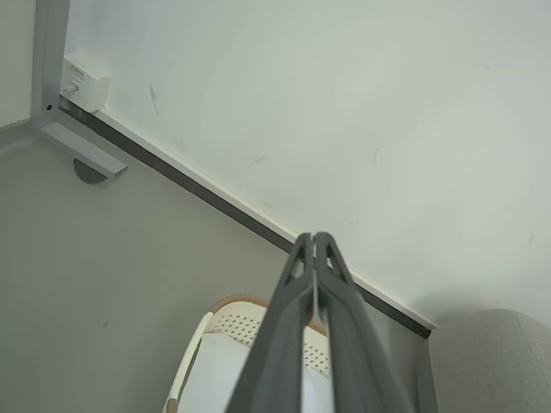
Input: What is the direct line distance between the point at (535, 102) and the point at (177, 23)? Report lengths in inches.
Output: 27.2 inches
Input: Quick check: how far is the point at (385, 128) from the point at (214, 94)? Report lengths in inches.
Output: 14.5 inches
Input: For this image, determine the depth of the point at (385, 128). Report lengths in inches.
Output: 22.0 inches
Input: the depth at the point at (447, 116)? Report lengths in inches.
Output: 20.2 inches
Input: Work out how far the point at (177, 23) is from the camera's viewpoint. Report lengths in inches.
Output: 22.4 inches
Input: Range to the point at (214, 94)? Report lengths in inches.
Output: 24.5 inches
